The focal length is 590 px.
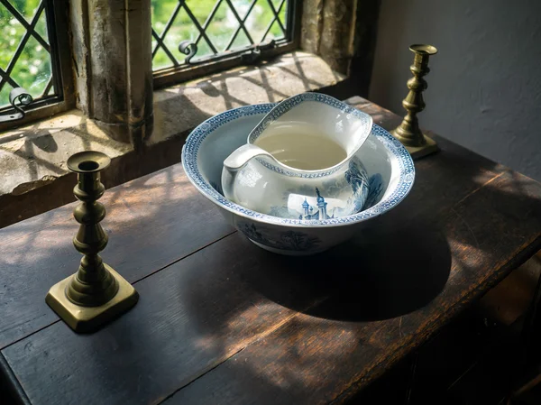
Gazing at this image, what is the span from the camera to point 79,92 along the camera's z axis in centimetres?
154

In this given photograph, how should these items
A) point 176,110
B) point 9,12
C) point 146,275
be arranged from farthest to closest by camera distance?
1. point 176,110
2. point 9,12
3. point 146,275

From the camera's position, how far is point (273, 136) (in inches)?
41.3

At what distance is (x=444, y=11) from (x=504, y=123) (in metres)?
0.38

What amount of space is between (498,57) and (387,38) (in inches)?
16.2

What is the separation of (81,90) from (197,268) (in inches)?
30.7

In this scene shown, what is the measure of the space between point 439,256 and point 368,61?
1.17 metres

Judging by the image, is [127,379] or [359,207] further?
[359,207]

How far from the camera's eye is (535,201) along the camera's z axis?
1.17 metres

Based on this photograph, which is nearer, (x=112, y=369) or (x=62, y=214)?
(x=112, y=369)

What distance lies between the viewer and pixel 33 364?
0.78m

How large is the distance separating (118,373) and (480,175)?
845 mm

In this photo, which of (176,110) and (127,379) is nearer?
(127,379)

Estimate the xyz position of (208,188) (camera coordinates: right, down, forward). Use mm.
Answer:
(-95, -21, 915)

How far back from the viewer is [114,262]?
96 cm

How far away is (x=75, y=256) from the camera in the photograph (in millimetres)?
955

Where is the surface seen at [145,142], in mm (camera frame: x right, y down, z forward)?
(-328, -156, 1556)

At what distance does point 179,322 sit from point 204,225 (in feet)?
0.76

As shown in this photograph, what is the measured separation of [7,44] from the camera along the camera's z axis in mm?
1416

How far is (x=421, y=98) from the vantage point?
1.28 meters

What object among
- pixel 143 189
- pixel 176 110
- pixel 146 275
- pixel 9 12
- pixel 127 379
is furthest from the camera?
pixel 176 110

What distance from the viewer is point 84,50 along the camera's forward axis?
4.71ft

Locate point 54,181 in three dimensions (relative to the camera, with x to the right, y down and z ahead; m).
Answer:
(-0.52, -0.05, 1.41)
